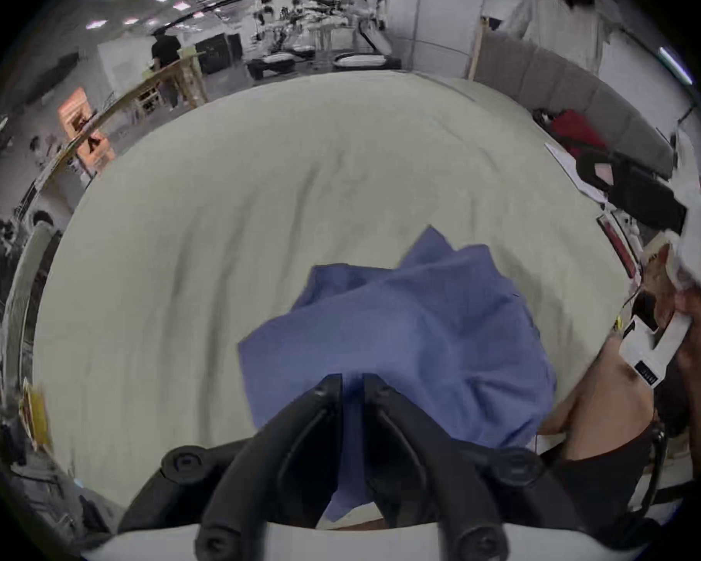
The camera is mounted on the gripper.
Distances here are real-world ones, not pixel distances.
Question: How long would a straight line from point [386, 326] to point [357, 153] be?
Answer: Looks like 267 mm.

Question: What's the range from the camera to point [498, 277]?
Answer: The camera is 174 mm from point [498, 277].

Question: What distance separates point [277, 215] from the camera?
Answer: I'd estimate 233 mm.

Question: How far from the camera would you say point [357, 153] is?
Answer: About 292 mm.

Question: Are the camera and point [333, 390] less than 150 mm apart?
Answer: yes

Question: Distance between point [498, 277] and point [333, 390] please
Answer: Close to 175 mm.

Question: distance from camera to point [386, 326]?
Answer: It's about 142 mm away.

